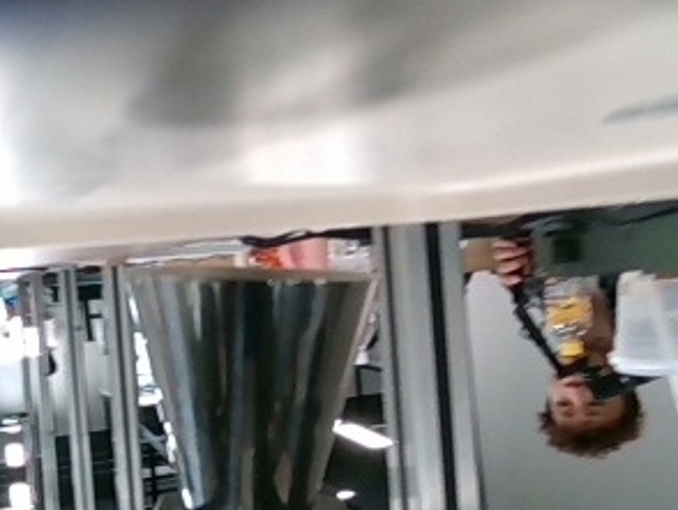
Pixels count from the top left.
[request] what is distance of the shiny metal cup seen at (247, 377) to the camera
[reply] 13.2 centimetres.
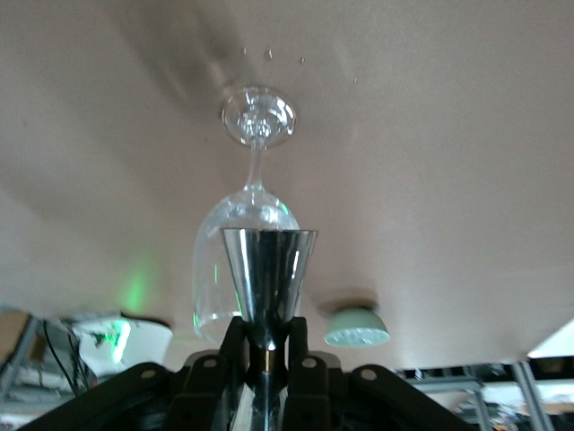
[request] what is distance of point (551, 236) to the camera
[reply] 50.1 centimetres.
